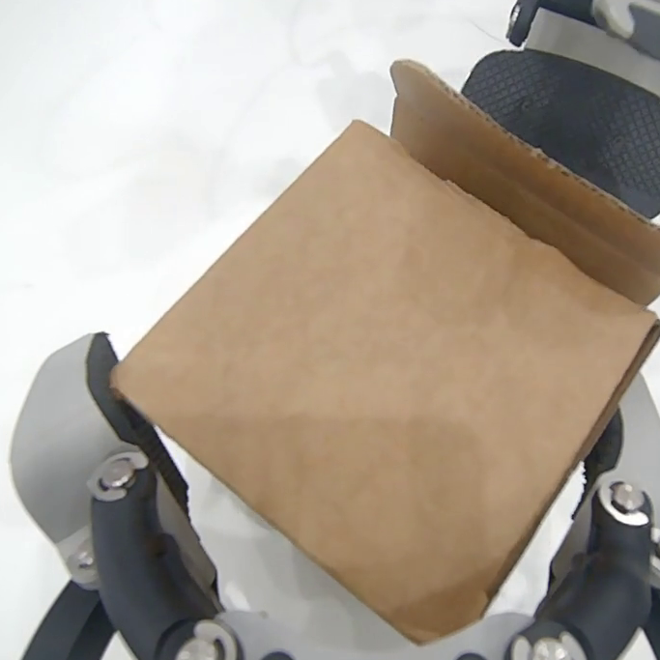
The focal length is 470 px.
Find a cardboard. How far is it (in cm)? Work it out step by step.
Position in the image: (406, 354)
Edge pixels: (271, 206), (576, 462)
Size in pixels = sqrt((576 - 271)^2 + (462 - 206)^2) = 398 px
Real size: about 8.6 cm
Distance = focal length * real size / size in pixels = 470 * 8.6 / 398 = 10.2 cm
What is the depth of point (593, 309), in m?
0.098
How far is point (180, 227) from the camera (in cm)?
19.5
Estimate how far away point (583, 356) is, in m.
0.098
